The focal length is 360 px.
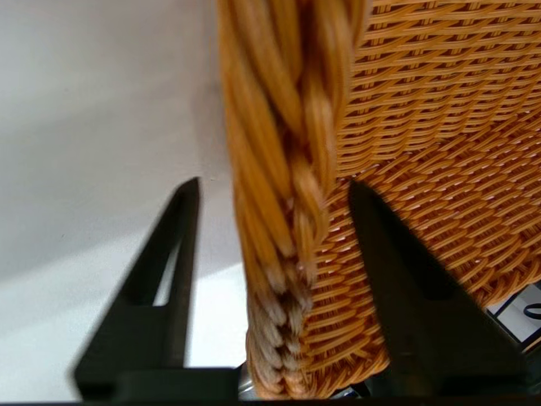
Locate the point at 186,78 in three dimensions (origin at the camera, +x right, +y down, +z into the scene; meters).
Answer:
(-0.031, -0.045, 0.131)

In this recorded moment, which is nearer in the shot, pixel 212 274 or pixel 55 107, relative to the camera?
pixel 55 107

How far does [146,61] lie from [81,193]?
0.191 ft

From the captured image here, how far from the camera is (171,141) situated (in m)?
0.145

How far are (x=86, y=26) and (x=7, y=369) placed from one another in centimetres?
18.2

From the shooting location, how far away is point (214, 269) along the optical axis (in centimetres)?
21.3

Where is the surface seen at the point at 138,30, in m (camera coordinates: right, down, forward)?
(-0.042, -0.054, 0.113)

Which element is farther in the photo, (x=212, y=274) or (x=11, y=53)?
(x=212, y=274)

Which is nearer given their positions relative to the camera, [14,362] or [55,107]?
[55,107]

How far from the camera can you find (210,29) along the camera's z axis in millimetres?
124

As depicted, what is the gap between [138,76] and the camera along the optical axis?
122mm

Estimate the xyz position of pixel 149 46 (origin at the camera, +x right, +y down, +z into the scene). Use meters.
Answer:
(-0.040, -0.051, 0.118)

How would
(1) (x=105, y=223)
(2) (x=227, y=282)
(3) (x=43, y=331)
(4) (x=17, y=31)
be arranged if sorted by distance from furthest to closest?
(2) (x=227, y=282) → (3) (x=43, y=331) → (1) (x=105, y=223) → (4) (x=17, y=31)

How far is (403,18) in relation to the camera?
0.155 metres

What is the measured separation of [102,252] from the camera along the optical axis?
164 mm

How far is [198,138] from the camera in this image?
0.150 meters

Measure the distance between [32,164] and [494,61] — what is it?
0.738ft

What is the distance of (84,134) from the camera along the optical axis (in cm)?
12.5

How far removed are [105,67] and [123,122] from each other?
20mm

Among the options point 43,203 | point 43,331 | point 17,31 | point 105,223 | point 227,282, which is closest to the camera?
point 17,31

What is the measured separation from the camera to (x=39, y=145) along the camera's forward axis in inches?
4.72

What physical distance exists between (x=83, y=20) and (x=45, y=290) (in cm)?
12.1

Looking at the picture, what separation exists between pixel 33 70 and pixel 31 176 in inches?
1.53
